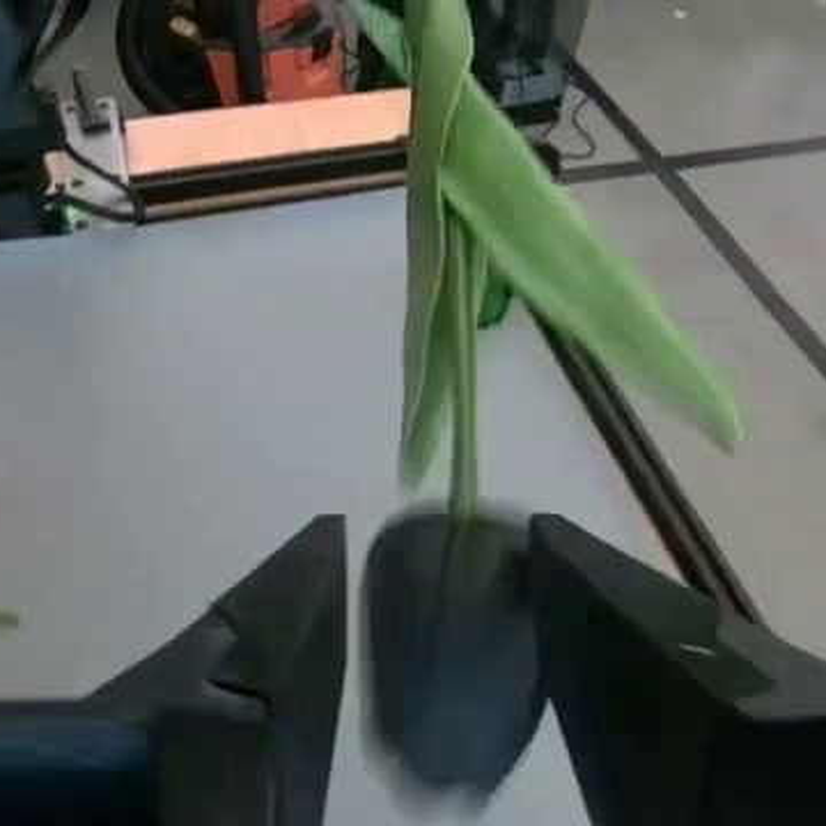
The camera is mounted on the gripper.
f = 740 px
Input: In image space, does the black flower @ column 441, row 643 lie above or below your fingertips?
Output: below
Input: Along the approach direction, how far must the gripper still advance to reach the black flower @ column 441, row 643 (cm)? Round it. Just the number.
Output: 1
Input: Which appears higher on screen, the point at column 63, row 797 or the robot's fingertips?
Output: the robot's fingertips
